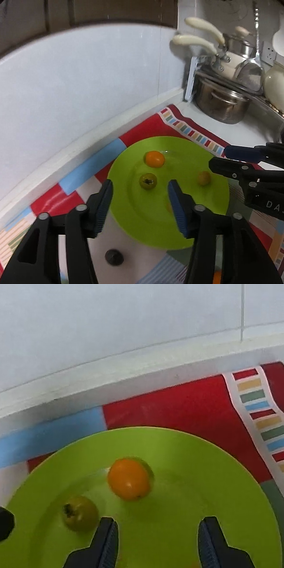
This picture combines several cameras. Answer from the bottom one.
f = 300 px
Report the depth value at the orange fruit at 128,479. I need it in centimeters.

about 22.1 cm

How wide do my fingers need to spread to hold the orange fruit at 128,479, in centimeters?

about 3.5 cm

